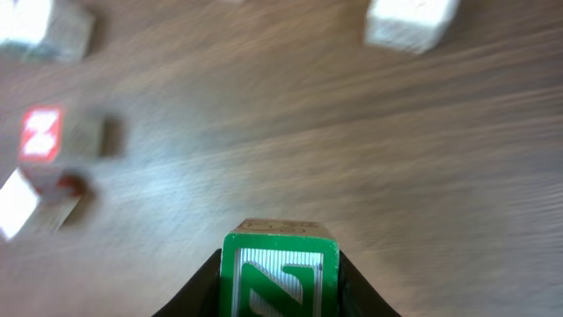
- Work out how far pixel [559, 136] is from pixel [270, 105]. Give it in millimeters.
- Just about 143 mm.
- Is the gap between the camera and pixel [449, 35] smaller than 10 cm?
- Nope
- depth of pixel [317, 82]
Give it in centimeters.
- Roughly 16.4 cm from the viewpoint.
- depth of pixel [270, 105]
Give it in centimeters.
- 17.0 cm, roughly.
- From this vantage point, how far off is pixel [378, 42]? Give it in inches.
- About 6.2 in.
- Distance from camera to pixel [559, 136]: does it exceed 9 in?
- Nope
